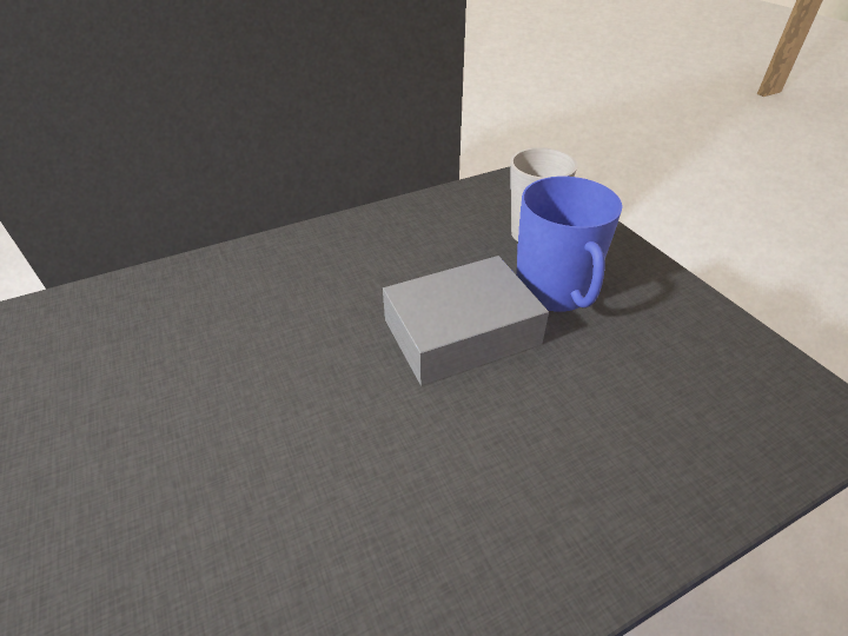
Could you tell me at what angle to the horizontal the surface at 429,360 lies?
About 90 deg.
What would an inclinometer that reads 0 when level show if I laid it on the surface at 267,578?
About 0 deg.
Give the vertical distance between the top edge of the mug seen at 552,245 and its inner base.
About 4.1 in.
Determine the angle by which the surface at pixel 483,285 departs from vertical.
About 90 deg.
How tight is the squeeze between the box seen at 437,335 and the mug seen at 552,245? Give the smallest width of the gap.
About 0.6 in.
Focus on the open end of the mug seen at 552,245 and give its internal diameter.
About 3.5 in.
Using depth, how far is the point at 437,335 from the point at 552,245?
About 5.5 in.
